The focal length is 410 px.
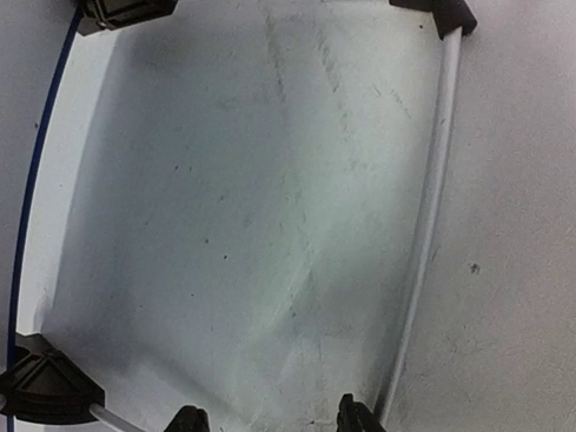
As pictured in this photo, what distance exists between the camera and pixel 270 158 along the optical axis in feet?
0.397

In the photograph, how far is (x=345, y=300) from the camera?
105 millimetres

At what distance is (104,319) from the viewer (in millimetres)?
147

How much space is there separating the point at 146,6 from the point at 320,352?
0.129 metres

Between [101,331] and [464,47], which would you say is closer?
[464,47]

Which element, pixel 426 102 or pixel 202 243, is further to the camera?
pixel 202 243

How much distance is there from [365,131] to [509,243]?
4.8 cm

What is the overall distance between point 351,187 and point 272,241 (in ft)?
0.091

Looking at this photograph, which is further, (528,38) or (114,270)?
(114,270)

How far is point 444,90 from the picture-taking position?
9.9 centimetres

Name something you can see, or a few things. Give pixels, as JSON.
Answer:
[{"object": "wire stand", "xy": [426, 195]}]

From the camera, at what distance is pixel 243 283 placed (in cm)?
12.0

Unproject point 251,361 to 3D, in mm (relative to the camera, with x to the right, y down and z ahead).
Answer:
(-11, 44, 116)

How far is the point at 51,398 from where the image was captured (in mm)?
118

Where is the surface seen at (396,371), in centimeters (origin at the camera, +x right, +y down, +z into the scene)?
(2.8, 4.0, 9.7)

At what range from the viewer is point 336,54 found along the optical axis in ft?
0.378

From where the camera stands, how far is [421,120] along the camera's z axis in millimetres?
102

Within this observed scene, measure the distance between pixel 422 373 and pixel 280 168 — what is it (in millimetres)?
69
